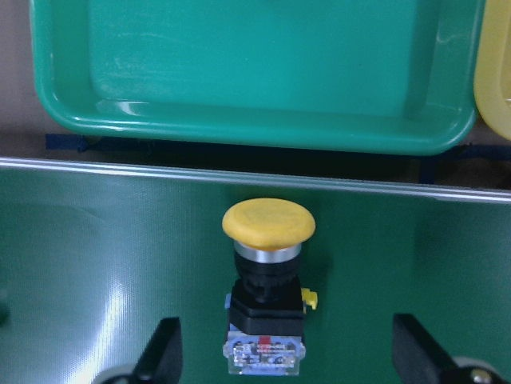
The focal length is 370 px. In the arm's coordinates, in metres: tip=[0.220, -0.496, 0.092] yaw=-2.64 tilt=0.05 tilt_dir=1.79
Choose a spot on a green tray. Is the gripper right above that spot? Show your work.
Green tray: pixel (341, 75)
Where the gripper would land: (284, 325)
Gap right in the picture ≈ 0.041 m
Gap up in the picture ≈ 0.116 m
Picture right, in the arm's axes = (cos(yaw), sin(yaw)) = (cos(-2.64), sin(-2.64)) = (-0.877, -0.481)
Picture up, in the arm's axes = (-sin(yaw), cos(yaw)) = (0.481, -0.877)
Move = gap right × picture right + gap up × picture up = 0.041 × (-0.877, -0.481) + 0.116 × (0.481, -0.877) = (0.020, -0.121) m
New position = tip + move = (0.220, -0.496) + (0.020, -0.121) = (0.240, -0.617) m
Length of the move = √(0.020² + (-0.121)²) = 0.123 m
Lined up (within 0.02 m)? 0.123 ≥ 0.02, so no
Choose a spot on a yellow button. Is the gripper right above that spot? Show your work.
Yellow button: pixel (265, 223)
Where the gripper would land: (284, 325)
Gap right in the picture ≈ -0.007 m
Gap up in the picture ≈ 0.045 m
Picture right, in the arm's axes = (cos(yaw), sin(yaw)) = (cos(-2.64), sin(-2.64)) = (-0.877, -0.481)
Picture up, in the arm's axes = (-sin(yaw), cos(yaw)) = (0.481, -0.877)
Move = gap right × picture right + gap up × picture up = -0.007 × (-0.877, -0.481) + 0.045 × (0.481, -0.877) = (0.028, -0.036) m
New position = tip + move = (0.220, -0.496) + (0.028, -0.036) = (0.248, -0.532) m
Length of the move = √(0.028² + (-0.036)²) = 0.046 m
Lined up (within 0.02 m)? 0.046 ≥ 0.02, so no
